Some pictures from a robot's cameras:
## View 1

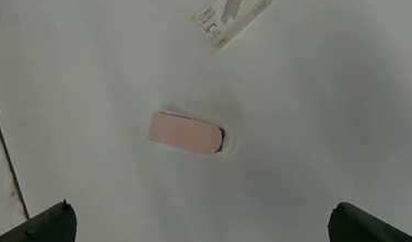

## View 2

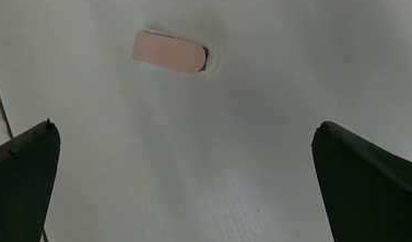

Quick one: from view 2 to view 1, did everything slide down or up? down
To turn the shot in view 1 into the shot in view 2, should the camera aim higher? no
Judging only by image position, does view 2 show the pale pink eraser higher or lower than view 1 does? higher
